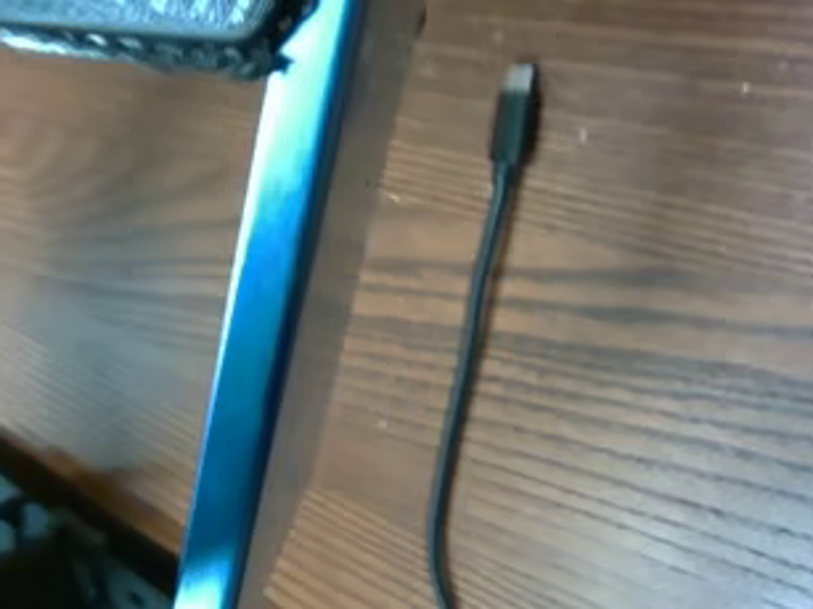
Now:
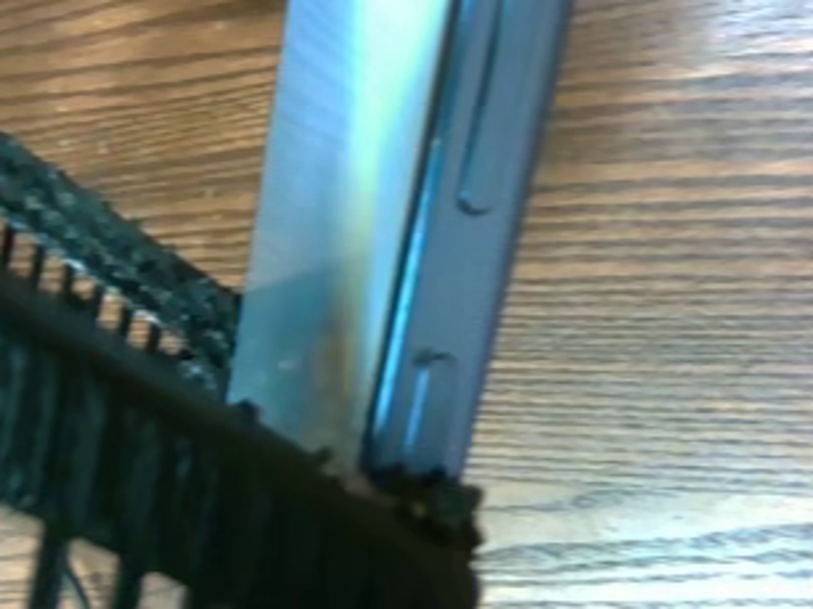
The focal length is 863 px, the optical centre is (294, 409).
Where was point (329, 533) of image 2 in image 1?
moved
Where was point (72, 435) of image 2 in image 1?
moved
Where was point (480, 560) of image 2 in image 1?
out of view
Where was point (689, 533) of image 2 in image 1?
out of view
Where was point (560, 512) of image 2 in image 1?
out of view
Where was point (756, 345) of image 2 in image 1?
out of view
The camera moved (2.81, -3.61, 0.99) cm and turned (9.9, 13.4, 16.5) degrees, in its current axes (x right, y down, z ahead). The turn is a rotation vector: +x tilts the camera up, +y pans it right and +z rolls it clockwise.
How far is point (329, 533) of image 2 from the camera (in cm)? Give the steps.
Match in image 1: it moved, so can't triangulate
Depth by eye: about 5.3 cm
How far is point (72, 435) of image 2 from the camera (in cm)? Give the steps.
Match in image 1: it moved, so can't triangulate
Depth by eye: about 4.5 cm
